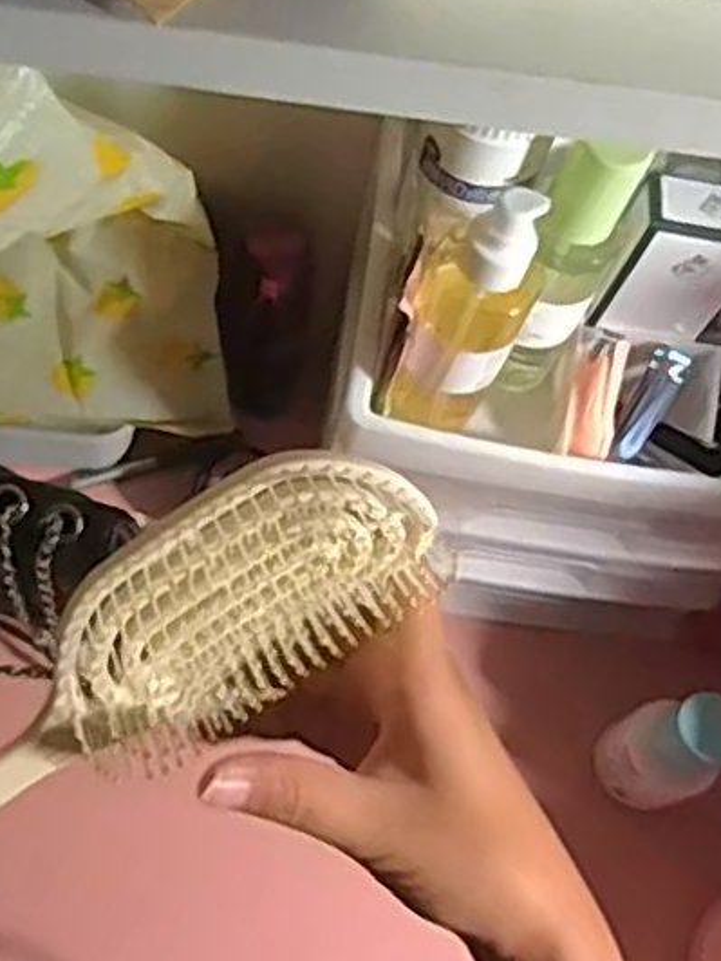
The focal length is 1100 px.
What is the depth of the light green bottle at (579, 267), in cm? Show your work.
Edges: (613, 145), (507, 389)
Physical size ≈ 11.3 cm
Size in pixels = √((613 - 507)² + (389 - 145)²) = 266 px
Depth = focal length × physical size / size in pixels = 1100 × 11.3 / 266 = 46.7 cm
